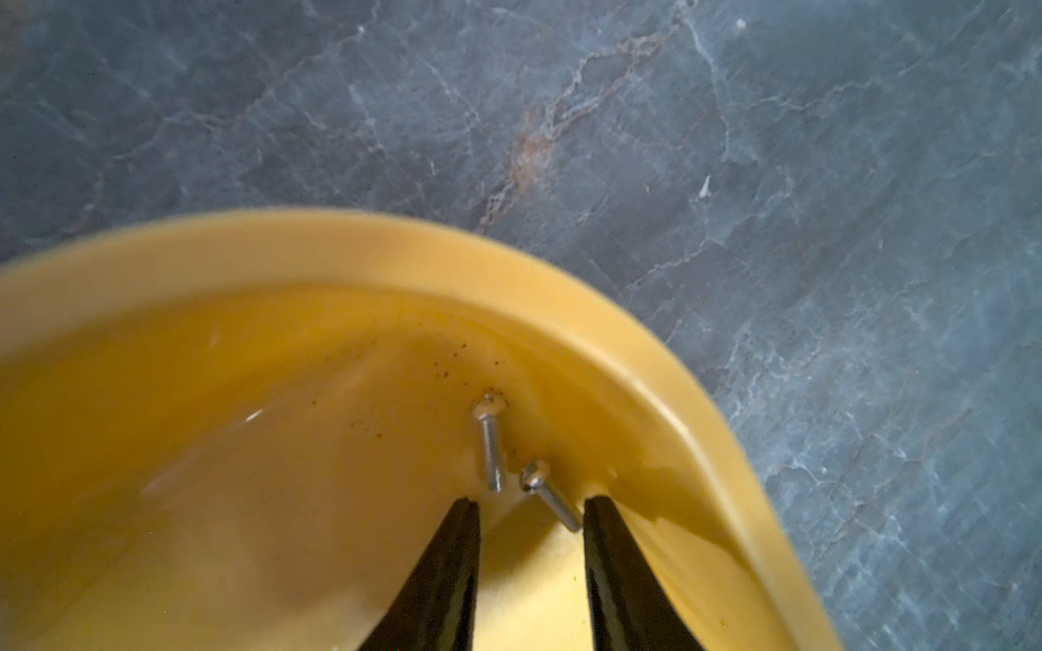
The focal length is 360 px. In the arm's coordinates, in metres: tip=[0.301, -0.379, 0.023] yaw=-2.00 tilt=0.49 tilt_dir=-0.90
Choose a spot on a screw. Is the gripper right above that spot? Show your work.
Screw: at (537, 482)
Where the gripper would land: (518, 510)
Offset right in the picture ≈ 0.005 m
Offset up in the picture ≈ 0.009 m
Picture right, in the arm's axes = (cos(yaw), sin(yaw)) = (cos(-2.00), sin(-2.00)) = (-0.416, -0.909)
Picture up, in the arm's axes = (-sin(yaw), cos(yaw)) = (0.909, -0.416)
Move = offset right * picture right + offset up * picture up = 0.005 * (-0.416, -0.909) + 0.009 * (0.909, -0.416) = (0.006, -0.008) m
Goal = tip + move = (0.301, -0.379) + (0.006, -0.008) = (0.307, -0.387) m
Length of the move = sqrt(0.006^2 + (-0.008)^2) = 0.010 m
Lined up (within 0.02 m)? 0.010 < 0.02, so yes
